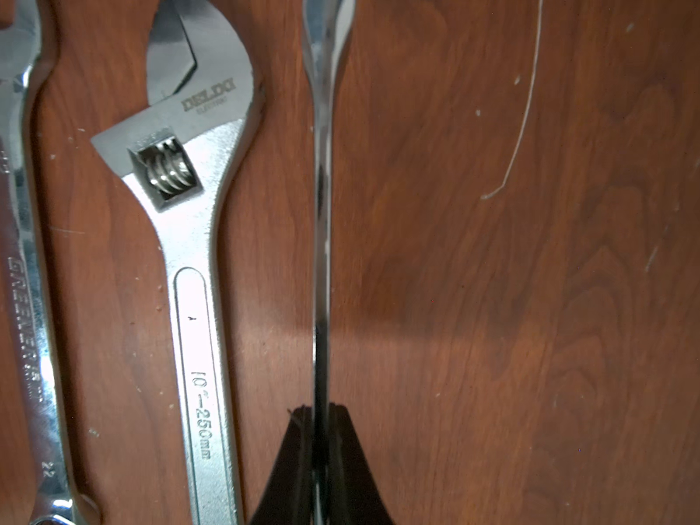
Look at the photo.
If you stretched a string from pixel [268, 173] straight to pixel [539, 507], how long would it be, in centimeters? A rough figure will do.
20 cm
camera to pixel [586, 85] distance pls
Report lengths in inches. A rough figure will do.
4 in
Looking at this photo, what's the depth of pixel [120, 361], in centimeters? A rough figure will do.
13 cm
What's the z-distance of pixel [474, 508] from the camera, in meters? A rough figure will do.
0.15 m
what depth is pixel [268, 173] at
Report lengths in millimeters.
113 mm
